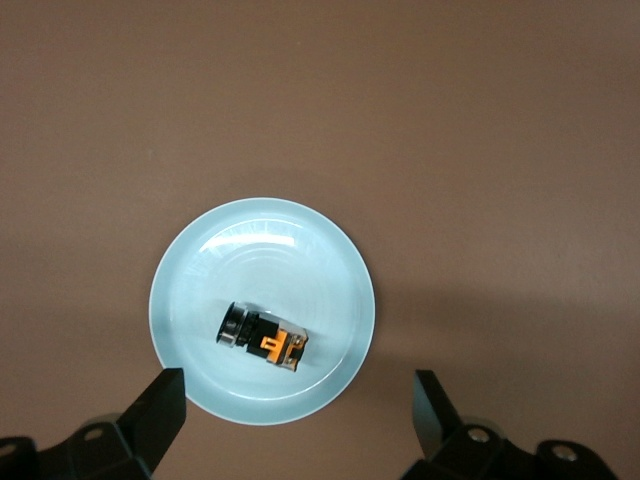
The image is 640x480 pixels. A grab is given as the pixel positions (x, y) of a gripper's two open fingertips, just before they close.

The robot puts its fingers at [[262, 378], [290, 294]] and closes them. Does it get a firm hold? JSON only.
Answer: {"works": true}

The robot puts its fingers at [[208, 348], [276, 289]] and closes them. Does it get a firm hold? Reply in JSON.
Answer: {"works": true}

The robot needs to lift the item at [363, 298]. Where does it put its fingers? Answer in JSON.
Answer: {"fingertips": [[238, 357], [284, 304]]}

